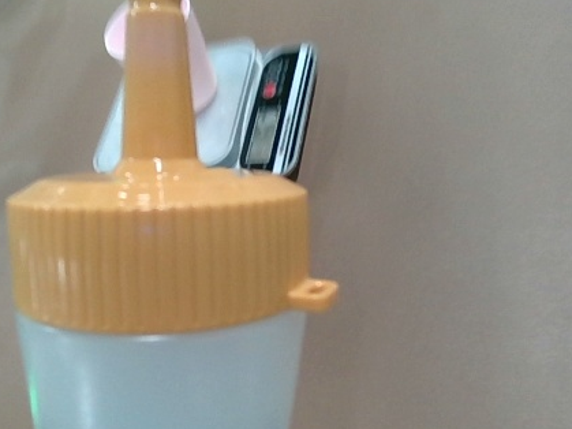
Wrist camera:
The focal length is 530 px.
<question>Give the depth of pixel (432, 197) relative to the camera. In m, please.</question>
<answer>0.398 m.</answer>
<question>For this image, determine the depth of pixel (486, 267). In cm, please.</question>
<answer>Its depth is about 35.9 cm.</answer>
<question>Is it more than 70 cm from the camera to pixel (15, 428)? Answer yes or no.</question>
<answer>No.</answer>
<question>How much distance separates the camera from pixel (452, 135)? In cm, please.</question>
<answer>Somewhere near 42.0 cm.</answer>
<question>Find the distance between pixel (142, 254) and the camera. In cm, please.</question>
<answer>8.6 cm, roughly.</answer>
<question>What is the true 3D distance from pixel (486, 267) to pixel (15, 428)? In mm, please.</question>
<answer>It comes to 382 mm.</answer>
